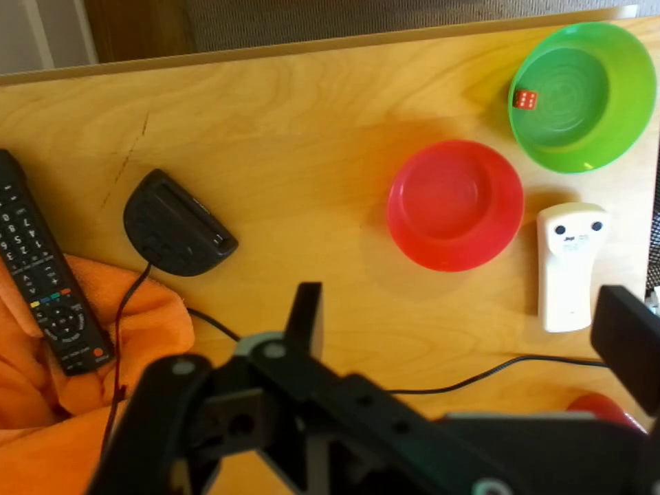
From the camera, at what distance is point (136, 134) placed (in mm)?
470

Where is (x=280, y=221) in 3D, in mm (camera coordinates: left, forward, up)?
(47, 493, 25)

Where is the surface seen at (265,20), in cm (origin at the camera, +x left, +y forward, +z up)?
(14.7, 117.0, 51.9)

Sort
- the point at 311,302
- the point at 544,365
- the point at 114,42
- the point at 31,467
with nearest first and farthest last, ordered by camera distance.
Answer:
the point at 311,302, the point at 31,467, the point at 544,365, the point at 114,42

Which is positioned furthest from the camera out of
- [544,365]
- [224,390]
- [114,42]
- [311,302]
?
[114,42]

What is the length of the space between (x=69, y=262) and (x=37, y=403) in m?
0.135

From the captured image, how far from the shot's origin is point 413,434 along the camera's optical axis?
0.081m

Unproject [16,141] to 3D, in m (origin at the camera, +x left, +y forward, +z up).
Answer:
(0.282, 0.476, 0.096)

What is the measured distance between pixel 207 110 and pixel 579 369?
470 millimetres

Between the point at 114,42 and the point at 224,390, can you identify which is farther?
the point at 114,42

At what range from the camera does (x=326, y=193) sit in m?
0.482

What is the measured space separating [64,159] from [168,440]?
0.461 meters

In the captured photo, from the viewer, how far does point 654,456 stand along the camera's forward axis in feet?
0.236

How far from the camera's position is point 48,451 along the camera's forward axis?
44.1 centimetres

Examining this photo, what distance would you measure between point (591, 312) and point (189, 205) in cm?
40.8

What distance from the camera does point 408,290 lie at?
1.685 ft

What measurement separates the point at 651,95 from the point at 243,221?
0.379 meters

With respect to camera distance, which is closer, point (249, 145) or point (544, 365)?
point (249, 145)

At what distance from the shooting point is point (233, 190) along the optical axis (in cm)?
48.4

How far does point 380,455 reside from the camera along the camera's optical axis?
0.256 feet

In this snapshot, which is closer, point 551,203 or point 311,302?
point 311,302

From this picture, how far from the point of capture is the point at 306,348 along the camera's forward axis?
12.2cm

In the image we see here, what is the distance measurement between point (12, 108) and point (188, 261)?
204 millimetres
